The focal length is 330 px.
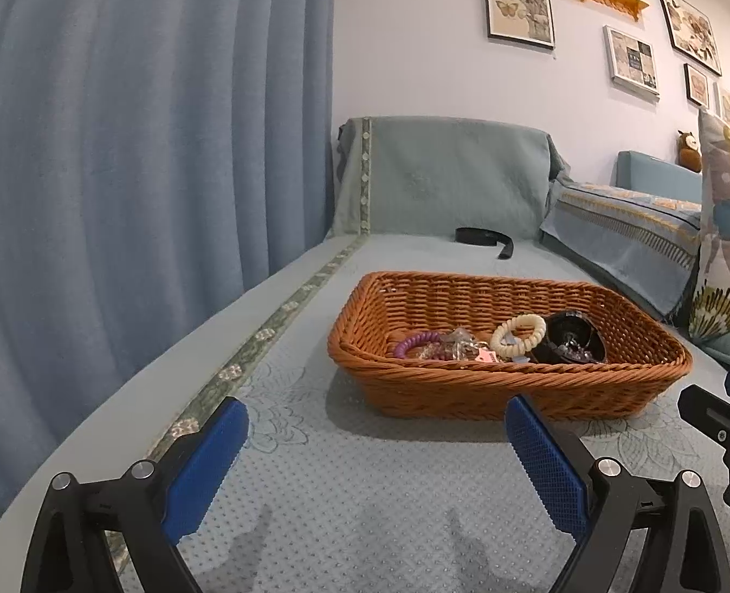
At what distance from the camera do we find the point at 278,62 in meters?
0.679

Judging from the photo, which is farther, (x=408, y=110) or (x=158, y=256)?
(x=408, y=110)

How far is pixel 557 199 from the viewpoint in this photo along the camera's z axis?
99.1cm

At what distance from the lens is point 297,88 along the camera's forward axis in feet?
2.516

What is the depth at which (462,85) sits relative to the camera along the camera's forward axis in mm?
1115

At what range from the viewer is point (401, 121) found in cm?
109.7

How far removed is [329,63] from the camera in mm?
1077

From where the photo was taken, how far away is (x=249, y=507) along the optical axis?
0.516 ft

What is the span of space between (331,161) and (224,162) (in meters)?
0.722

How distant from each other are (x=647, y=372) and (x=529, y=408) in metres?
0.152

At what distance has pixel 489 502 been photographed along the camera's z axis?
15.5 centimetres

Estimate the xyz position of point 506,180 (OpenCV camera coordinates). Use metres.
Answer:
(0.497, -0.414, 1.054)

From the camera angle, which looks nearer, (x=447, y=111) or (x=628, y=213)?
(x=628, y=213)

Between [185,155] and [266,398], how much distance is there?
0.484 meters

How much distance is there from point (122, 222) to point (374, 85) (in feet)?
3.831

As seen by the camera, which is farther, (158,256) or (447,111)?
(447,111)

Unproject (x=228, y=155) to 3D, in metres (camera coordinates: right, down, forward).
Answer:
(-0.261, -0.269, 0.559)

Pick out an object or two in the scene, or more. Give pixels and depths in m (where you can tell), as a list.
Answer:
- wicker basket [492, 391]: 0.190 m
- cream beaded bracelet [519, 332]
- purple bracelet [417, 342]
- black bangle [570, 335]
- sofa seat [356, 518]: 0.153 m
